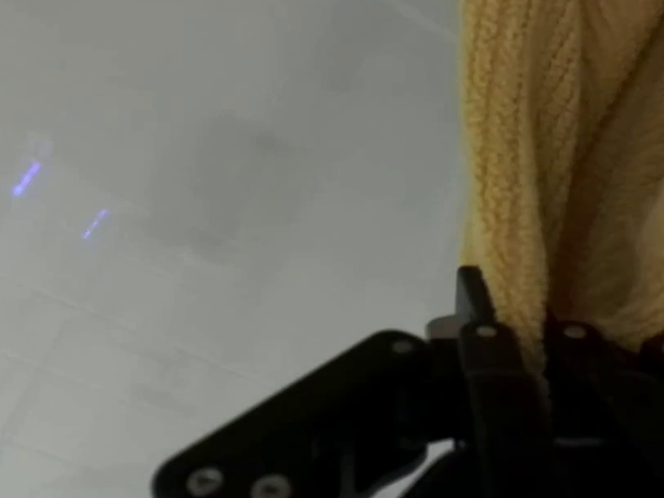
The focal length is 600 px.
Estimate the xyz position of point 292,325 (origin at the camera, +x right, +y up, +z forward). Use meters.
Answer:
(-0.076, -0.150, 1.189)

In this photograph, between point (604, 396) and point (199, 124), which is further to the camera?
point (199, 124)

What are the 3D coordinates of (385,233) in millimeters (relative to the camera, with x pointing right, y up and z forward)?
(114, 33, 1248)

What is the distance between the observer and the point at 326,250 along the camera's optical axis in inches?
48.49

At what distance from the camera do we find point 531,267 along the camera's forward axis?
14.1cm

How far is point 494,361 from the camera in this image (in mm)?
113

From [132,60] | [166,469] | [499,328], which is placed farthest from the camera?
[132,60]

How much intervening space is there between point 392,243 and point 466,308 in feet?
3.626

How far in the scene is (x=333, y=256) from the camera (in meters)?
1.230

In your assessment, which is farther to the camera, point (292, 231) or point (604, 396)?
point (292, 231)

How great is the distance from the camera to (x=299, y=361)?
117.5cm

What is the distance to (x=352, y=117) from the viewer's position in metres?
1.285

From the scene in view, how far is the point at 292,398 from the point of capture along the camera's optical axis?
0.105m

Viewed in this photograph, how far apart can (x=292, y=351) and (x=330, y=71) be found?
0.596 metres

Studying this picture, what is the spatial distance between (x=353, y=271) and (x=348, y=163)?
0.759 feet

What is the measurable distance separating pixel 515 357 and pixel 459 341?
1.3 cm

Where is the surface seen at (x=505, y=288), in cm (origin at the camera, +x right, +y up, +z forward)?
(4.2, -1.0, 14.0)

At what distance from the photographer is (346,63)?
129.1 centimetres

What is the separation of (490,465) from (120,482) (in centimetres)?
110.7

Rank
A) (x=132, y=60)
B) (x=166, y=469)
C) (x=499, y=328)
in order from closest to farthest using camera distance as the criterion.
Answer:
1. (x=166, y=469)
2. (x=499, y=328)
3. (x=132, y=60)

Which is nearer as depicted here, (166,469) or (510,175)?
(166,469)

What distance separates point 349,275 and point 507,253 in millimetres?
1083

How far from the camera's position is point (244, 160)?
4.058 feet
